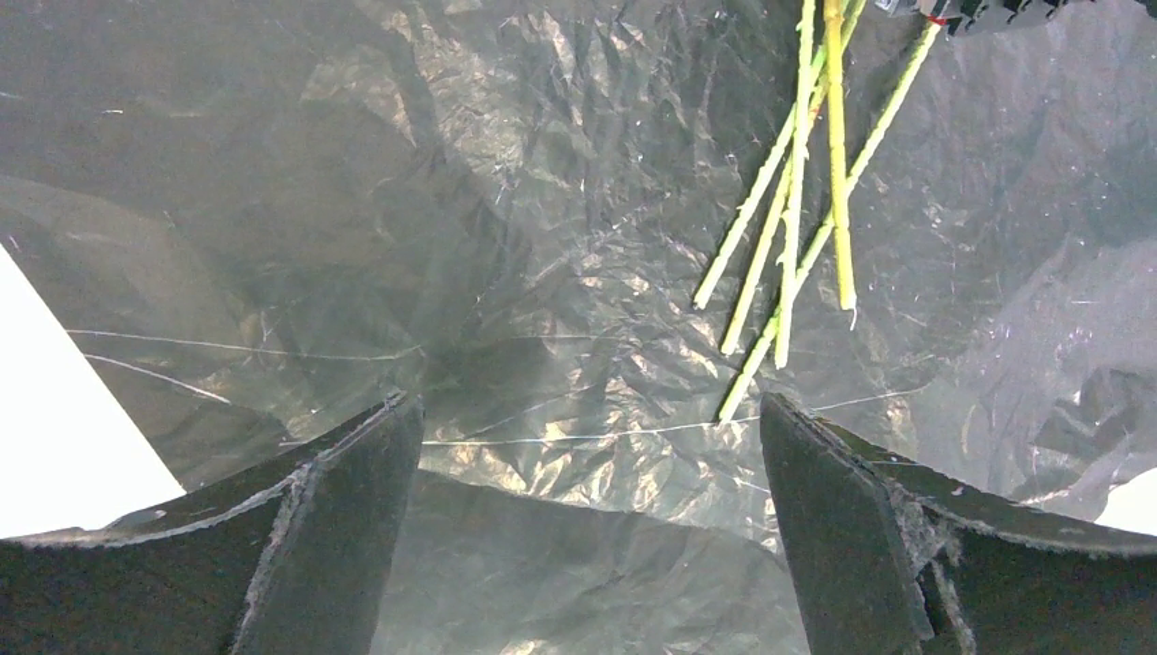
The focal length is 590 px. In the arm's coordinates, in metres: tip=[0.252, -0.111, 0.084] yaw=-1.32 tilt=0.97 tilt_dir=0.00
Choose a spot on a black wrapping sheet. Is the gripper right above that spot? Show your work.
Black wrapping sheet: at (351, 198)
Spot straight below the gripper: (522, 391)
Offset right in the image ≈ -0.059 m
Offset up in the image ≈ 0.064 m
Image right, in the arm's axes = (cos(yaw), sin(yaw)) = (cos(-1.32), sin(-1.32)) = (0.248, -0.969)
Image up, in the arm's axes = (-sin(yaw), cos(yaw)) = (0.969, 0.248)
Move = offset right × image right + offset up × image up = -0.059 × (0.248, -0.969) + 0.064 × (0.969, 0.248) = (0.047, 0.073) m
New position = tip + move = (0.252, -0.111) + (0.047, 0.073) = (0.299, -0.038) m
Distance to move = √(0.047² + 0.073²) = 0.087 m
Lined up (within 0.02 m)? 0.087 ≥ 0.02, so no
